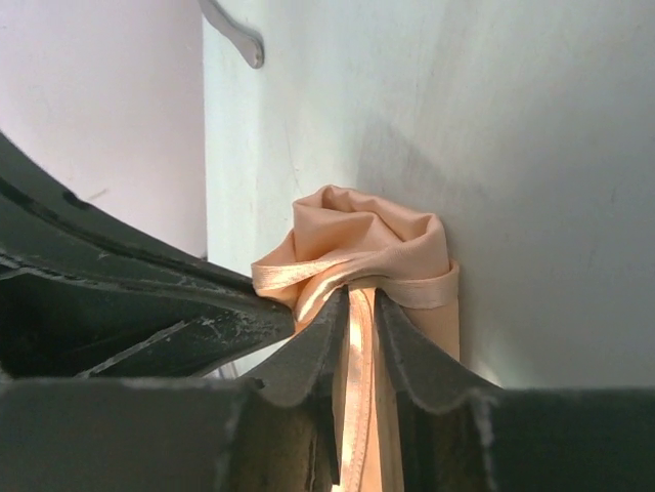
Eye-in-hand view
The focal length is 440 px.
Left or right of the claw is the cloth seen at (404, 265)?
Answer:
right
